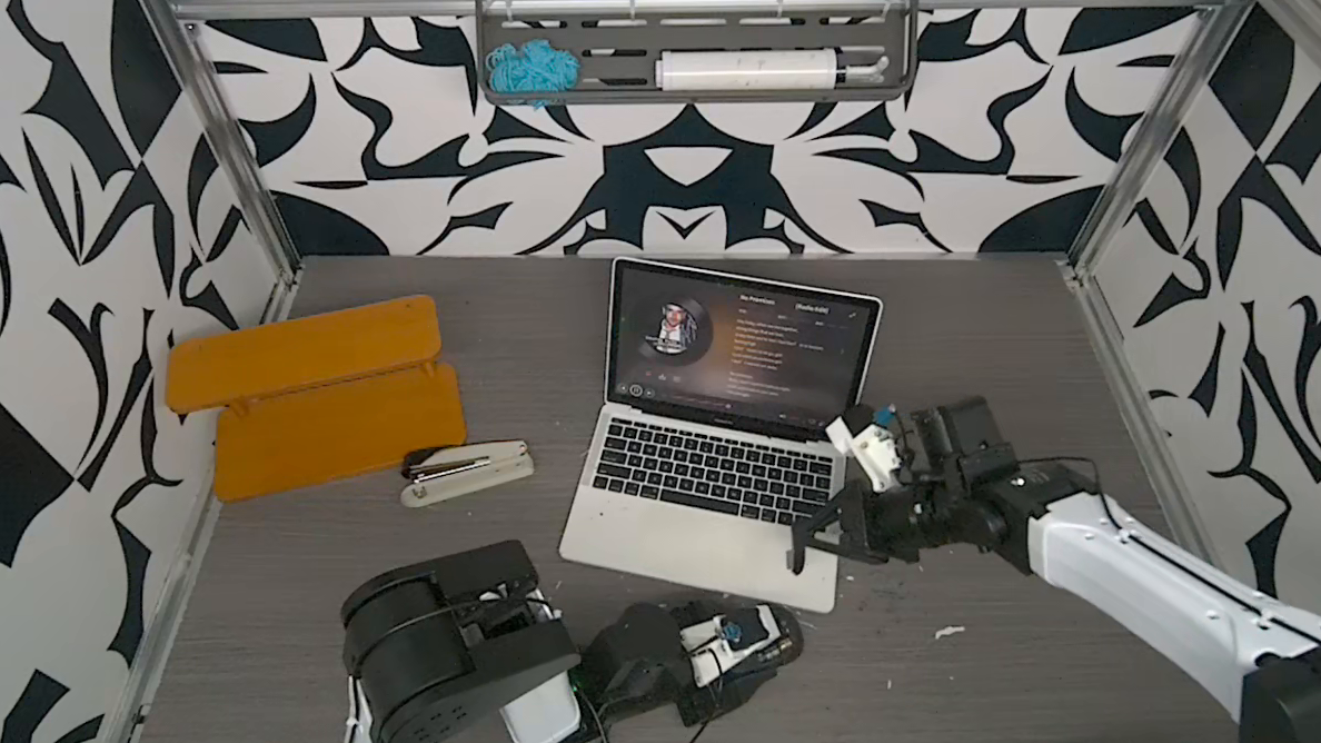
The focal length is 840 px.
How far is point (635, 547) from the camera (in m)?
0.94
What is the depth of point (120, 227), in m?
0.89
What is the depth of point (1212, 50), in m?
0.98
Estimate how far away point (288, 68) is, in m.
1.03
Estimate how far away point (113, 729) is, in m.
0.86
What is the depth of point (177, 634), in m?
0.88
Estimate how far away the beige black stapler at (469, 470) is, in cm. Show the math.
Real size ≈ 14.8 cm
Opposite edges: (405, 479), (533, 462)
Size in the image = √((533 − 405)² + (479 − 462)²) = 129 px
Distance = focal length × real size / size in the image = 840 × 14.8 / 129 = 96.4 cm
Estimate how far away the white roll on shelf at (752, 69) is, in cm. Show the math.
Real size ≈ 20.5 cm
Opposite edges: (657, 69), (847, 69)
Size in the image = 847 − 657 = 190 px
Distance = focal length × real size / size in the image = 840 × 20.5 / 190 = 90.6 cm
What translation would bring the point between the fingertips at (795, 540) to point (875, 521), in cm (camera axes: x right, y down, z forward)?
5.8, -3.5, -7.6
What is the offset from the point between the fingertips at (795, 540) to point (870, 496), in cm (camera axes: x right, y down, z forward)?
5.4, -5.5, -6.9
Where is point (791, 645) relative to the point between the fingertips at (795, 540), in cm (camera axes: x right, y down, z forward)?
0.0, 11.2, 2.4
